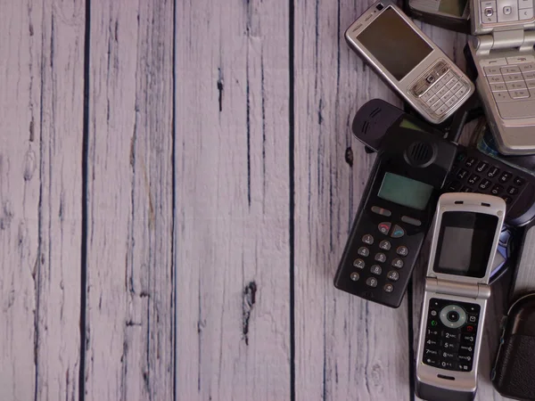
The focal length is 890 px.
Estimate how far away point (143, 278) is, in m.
0.719
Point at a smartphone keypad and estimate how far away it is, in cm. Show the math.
Pixel: (483, 178)
Edge pixels: (452, 170), (523, 187)
Apparent span = √((523 - 452)² + (187 - 170)²) = 73 px
Physical span ≈ 5.6 cm
Distance from the camera = focal length · physical span / apparent span = 890 · 5.6 / 73 = 68.3 cm
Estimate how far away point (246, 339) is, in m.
0.713
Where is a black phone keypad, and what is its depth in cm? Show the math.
Pixel: (382, 252)
Edge pixels: (370, 287), (390, 212)
Apparent span = √((390 - 370)² + (287 - 212)²) = 78 px
Physical span ≈ 5.9 cm
Distance from the camera = focal length · physical span / apparent span = 890 · 5.9 / 78 = 67.3 cm
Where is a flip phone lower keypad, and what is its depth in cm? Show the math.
Pixel: (450, 334)
Edge pixels: (448, 369), (454, 301)
Apparent span = √((454 - 448)² + (369 - 301)²) = 68 px
Physical span ≈ 5.1 cm
Distance from the camera = focal length · physical span / apparent span = 890 · 5.1 / 68 = 66.8 cm
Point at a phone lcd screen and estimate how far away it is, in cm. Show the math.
Pixel: (394, 44)
Edge pixels: (372, 22), (416, 65)
Apparent span = √((416 - 372)² + (65 - 22)²) = 62 px
Physical span ≈ 4.9 cm
Distance from the camera = focal length · physical span / apparent span = 890 · 4.9 / 62 = 70.3 cm
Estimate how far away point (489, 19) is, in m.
0.683
